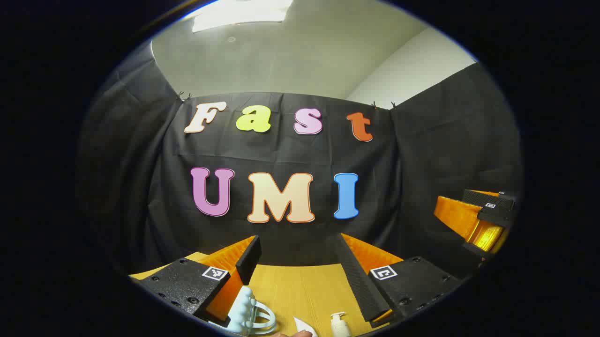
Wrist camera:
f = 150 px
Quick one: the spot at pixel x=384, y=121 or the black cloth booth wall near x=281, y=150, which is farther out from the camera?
The spot at pixel x=384, y=121.
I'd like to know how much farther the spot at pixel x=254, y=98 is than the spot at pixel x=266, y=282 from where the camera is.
43.8 cm.
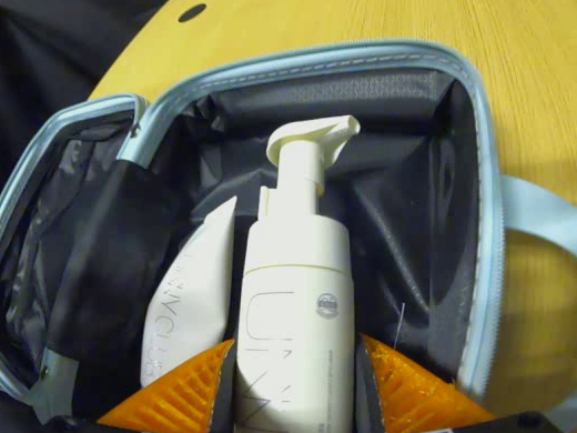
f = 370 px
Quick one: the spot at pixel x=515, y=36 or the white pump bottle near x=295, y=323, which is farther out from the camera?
The spot at pixel x=515, y=36.
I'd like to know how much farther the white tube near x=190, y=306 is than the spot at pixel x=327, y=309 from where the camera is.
6.5 cm.
